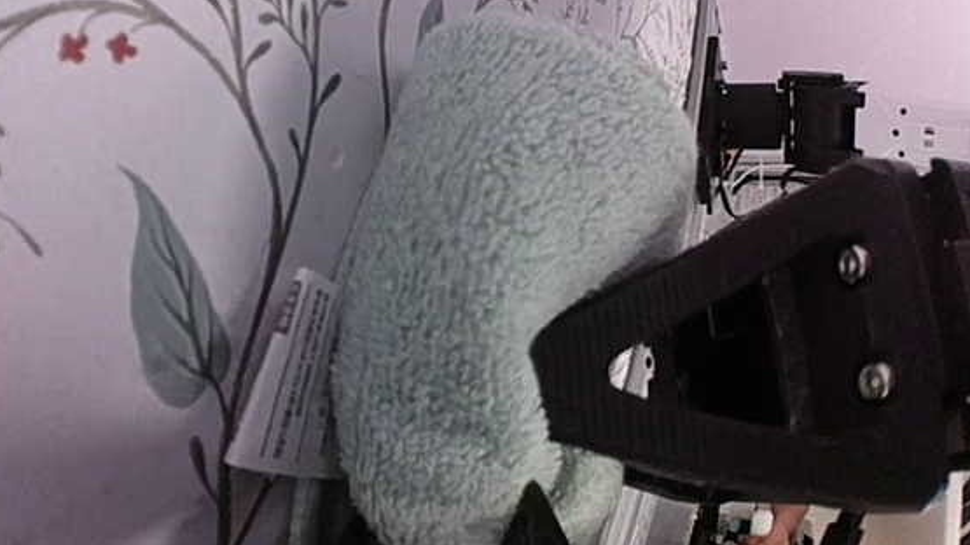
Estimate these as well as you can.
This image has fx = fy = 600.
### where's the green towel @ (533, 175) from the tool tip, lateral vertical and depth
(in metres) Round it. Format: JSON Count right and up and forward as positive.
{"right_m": 0.01, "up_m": 0.05, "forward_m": 0.02}

